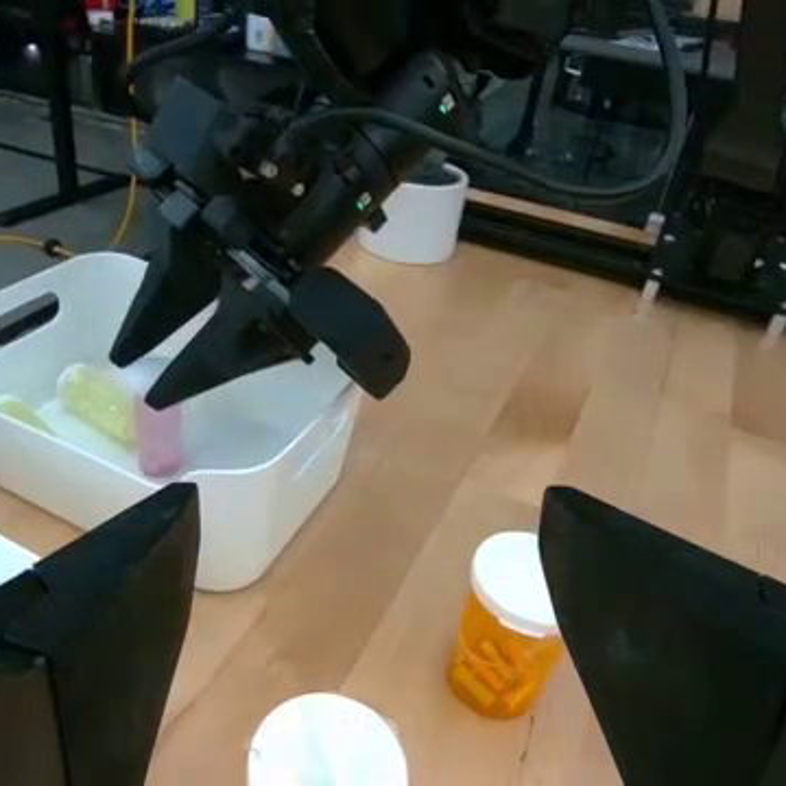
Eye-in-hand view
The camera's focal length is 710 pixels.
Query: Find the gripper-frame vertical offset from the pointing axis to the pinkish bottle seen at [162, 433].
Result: 83 millimeters down
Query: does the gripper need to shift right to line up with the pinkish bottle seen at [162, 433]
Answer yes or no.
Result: no
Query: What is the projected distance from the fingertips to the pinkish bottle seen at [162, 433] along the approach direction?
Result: roughly 237 millimeters
